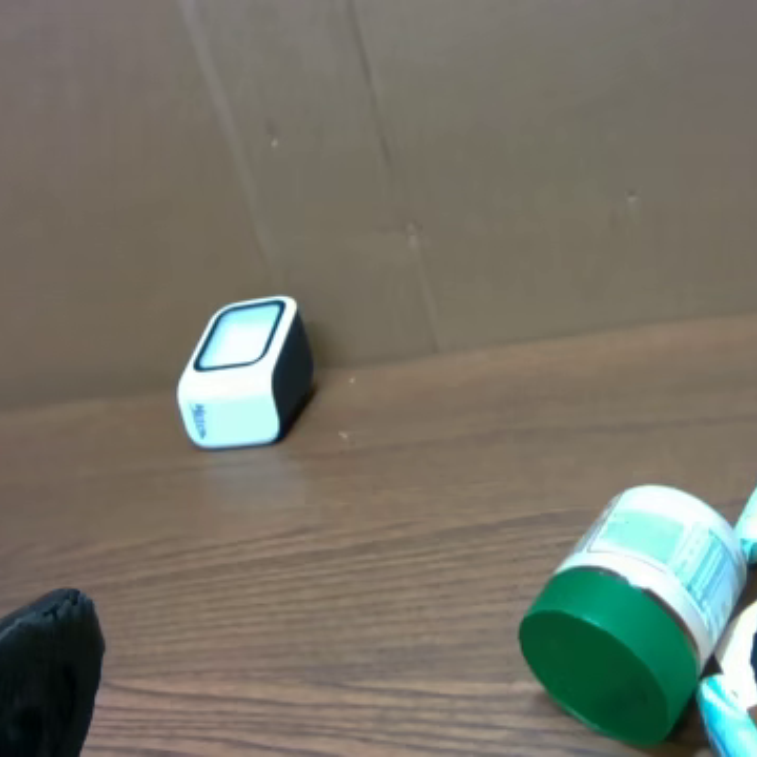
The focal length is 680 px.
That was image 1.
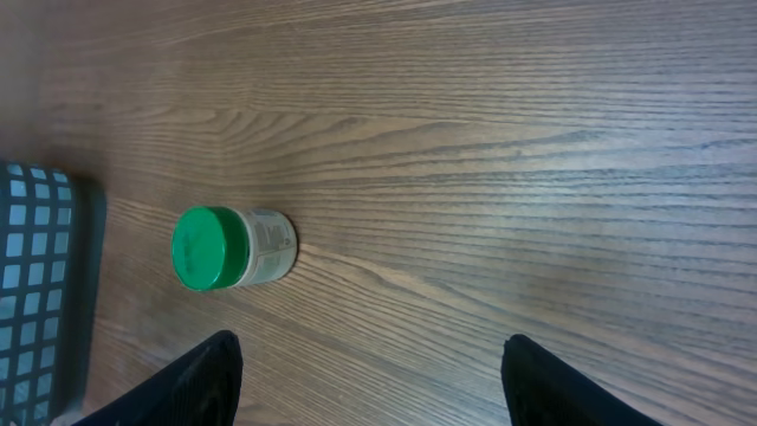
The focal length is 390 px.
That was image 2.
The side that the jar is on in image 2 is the left.
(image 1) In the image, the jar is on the right.
